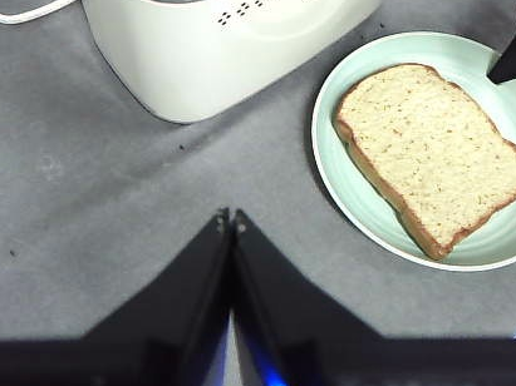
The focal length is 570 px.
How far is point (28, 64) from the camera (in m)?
0.50
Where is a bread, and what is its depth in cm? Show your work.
Location: (417, 137)
Opposite edges: (377, 72), (489, 217)
Size in pixels = √((489 - 377)² + (217 - 72)²) = 183 px
Actual size ≈ 14.1 cm
Distance = focal length × actual size / size in pixels = 570 × 14.1 / 183 = 43.9 cm
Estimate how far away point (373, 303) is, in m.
0.41
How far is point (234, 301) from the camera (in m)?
0.12
